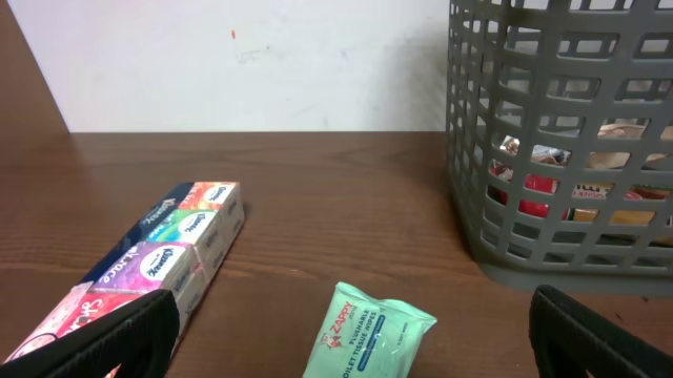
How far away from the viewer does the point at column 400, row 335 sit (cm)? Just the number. 24.1
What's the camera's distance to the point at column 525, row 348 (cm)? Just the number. 7.4
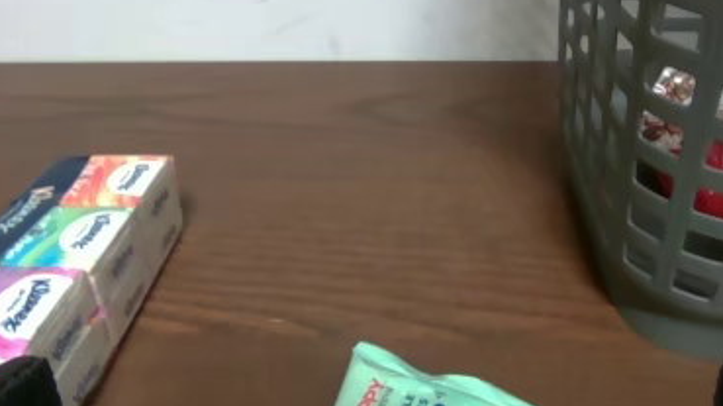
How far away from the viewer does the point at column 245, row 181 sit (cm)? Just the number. 44.7
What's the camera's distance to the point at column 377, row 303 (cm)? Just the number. 34.7
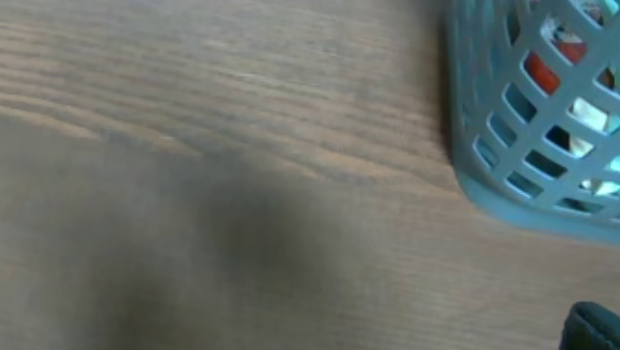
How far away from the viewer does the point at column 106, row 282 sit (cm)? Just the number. 30.8
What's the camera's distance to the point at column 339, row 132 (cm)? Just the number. 38.8
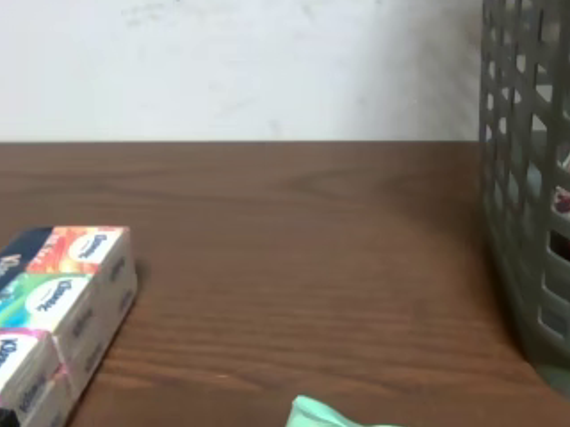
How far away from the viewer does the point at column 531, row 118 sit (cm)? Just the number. 27.2
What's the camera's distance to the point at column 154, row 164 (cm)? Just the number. 59.0
